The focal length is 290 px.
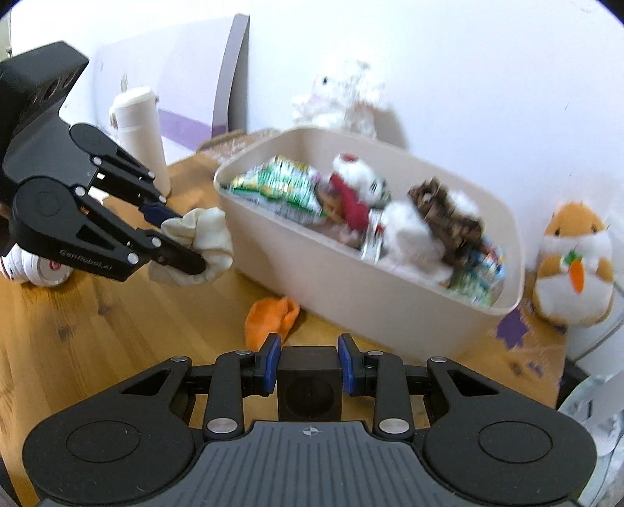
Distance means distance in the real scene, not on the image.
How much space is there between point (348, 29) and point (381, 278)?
473 mm

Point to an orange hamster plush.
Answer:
(573,269)

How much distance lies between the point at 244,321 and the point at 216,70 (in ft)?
1.99

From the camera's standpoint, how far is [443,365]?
0.273ft

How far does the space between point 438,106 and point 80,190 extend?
1.572ft

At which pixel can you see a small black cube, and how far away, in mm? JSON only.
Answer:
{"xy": [308, 384], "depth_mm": 107}

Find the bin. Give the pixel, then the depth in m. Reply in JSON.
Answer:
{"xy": [390, 296], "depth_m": 0.216}

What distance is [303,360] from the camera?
114 millimetres

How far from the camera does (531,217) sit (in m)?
0.36

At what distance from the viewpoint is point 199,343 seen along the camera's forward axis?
0.904 ft

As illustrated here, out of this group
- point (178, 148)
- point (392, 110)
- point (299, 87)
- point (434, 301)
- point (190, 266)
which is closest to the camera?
point (434, 301)

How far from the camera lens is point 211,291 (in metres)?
0.32

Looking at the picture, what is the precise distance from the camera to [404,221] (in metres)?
0.26

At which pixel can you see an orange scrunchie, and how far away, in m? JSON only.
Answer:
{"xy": [271, 320], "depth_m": 0.280}

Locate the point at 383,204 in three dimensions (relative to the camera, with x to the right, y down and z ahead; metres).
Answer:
(0.085, -0.079, 0.322)

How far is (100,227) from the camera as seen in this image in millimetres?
167

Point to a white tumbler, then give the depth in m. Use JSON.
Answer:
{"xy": [140, 137], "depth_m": 0.326}

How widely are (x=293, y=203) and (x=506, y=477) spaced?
0.26 m

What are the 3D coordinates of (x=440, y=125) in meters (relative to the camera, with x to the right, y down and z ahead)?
(0.211, -0.239, 0.395)

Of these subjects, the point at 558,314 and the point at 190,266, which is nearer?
the point at 190,266

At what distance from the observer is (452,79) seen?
0.34m

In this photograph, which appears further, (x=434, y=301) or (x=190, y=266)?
(x=190, y=266)
